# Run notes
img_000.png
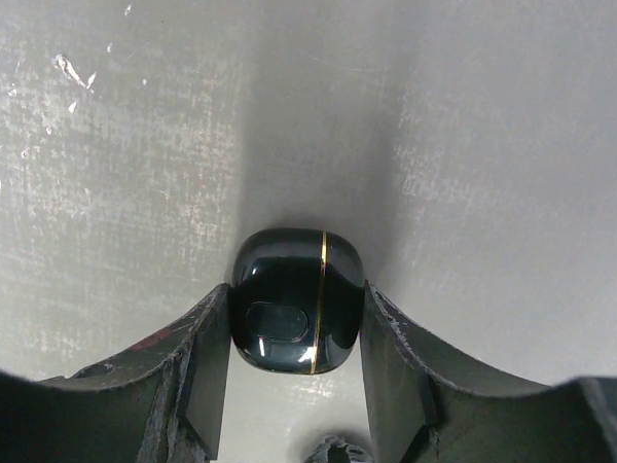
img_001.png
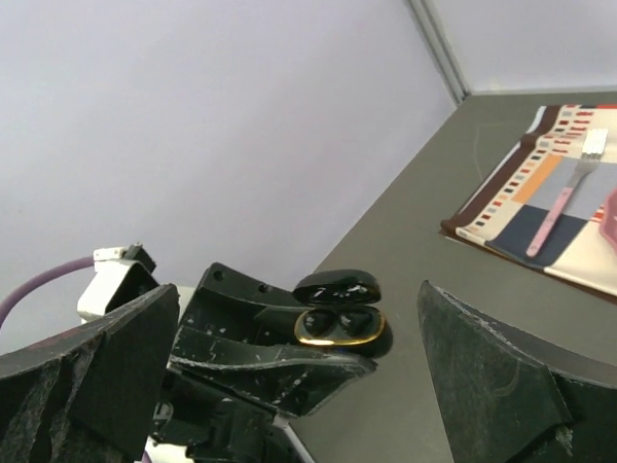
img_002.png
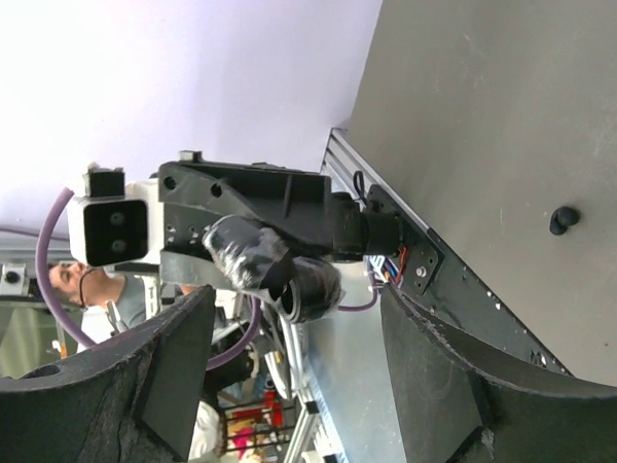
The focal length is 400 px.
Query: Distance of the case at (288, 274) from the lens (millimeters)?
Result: 150 millimeters
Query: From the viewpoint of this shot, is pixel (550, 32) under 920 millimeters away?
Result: Yes
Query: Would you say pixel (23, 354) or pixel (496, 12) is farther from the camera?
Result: Pixel (23, 354)
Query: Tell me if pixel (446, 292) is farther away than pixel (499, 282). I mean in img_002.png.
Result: Yes
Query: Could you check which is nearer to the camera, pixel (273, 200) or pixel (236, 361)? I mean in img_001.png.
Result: Pixel (236, 361)
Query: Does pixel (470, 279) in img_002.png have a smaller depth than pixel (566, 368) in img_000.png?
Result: No
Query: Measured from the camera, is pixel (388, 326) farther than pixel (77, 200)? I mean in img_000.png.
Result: No
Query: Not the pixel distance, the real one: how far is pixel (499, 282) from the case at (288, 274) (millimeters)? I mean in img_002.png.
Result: 347 millimeters
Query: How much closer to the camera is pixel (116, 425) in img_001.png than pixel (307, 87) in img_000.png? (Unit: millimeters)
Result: 26 millimeters
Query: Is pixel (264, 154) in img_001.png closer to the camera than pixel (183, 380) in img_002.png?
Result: No
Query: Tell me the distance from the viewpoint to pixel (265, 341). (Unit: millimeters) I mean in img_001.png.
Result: 281 millimeters
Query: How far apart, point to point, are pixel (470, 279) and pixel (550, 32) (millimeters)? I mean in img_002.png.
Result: 258 millimeters
